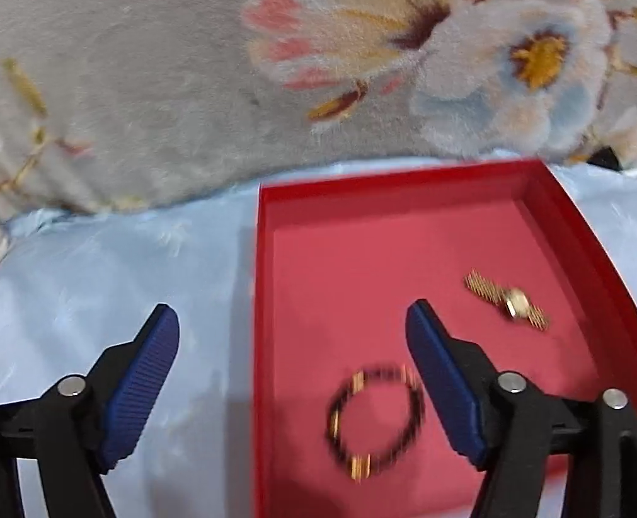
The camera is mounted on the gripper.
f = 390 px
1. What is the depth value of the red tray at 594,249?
Approximately 23 centimetres
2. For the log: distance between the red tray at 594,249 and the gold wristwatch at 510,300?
Approximately 8 centimetres
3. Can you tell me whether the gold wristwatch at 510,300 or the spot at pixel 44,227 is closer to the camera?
The gold wristwatch at 510,300
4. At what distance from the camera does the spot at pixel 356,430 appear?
Approximately 21 centimetres
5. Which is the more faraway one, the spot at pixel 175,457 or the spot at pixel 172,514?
The spot at pixel 175,457
